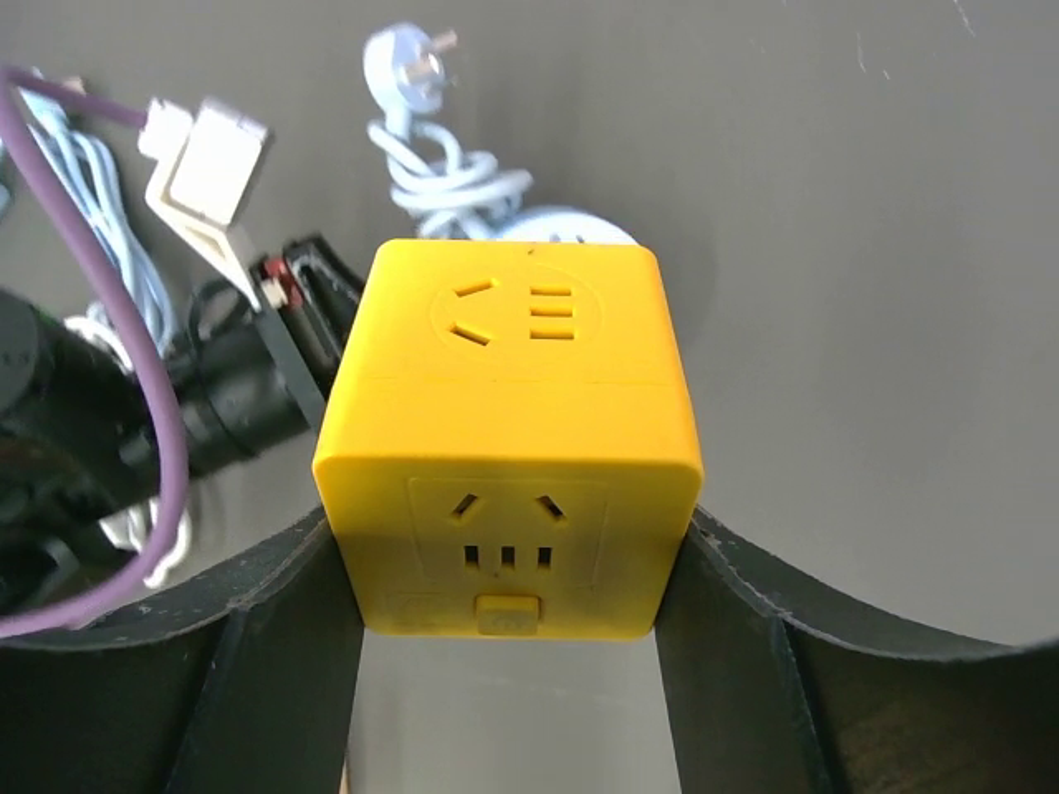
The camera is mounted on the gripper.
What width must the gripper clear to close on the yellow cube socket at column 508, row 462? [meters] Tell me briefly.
The width of the yellow cube socket at column 508, row 462 is 0.055 m.

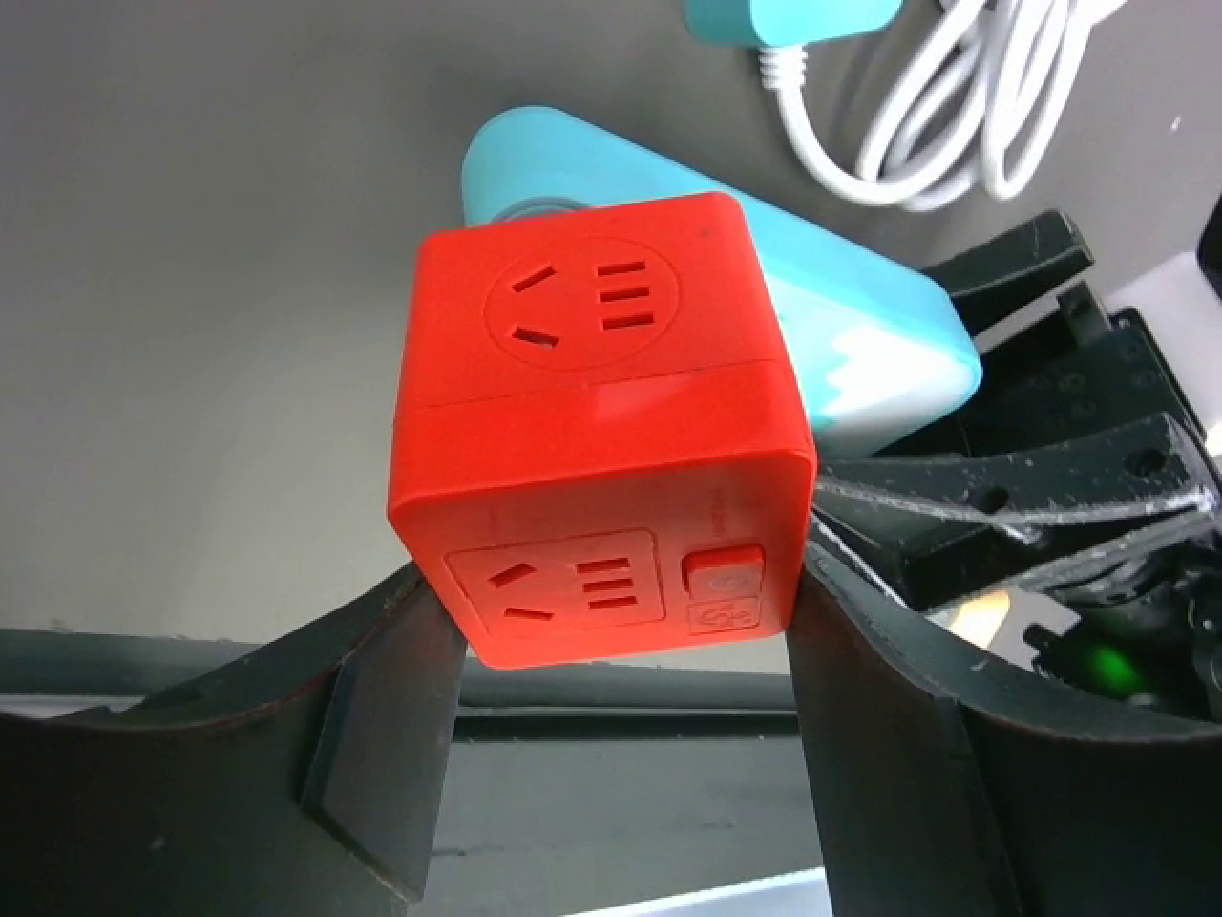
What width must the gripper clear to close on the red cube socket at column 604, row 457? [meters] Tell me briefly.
The width of the red cube socket at column 604, row 457 is 0.055 m.

